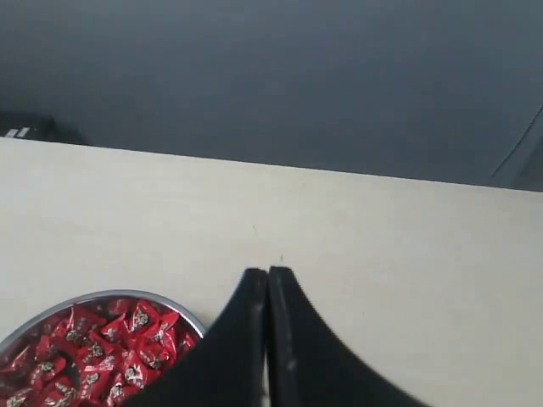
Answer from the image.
range to the point at <328, 387>	6 centimetres.
the point at <47, 155> / the point at <328, 387> distance	71 centimetres.
viewer distance to the point at <193, 375>	7 centimetres.
camera distance difference the point at <156, 110> vs the point at <401, 248>	39 centimetres.
depth of the point at <478, 259>	55 centimetres.
real distance the point at <401, 248> to the point at <156, 110>	64 centimetres.
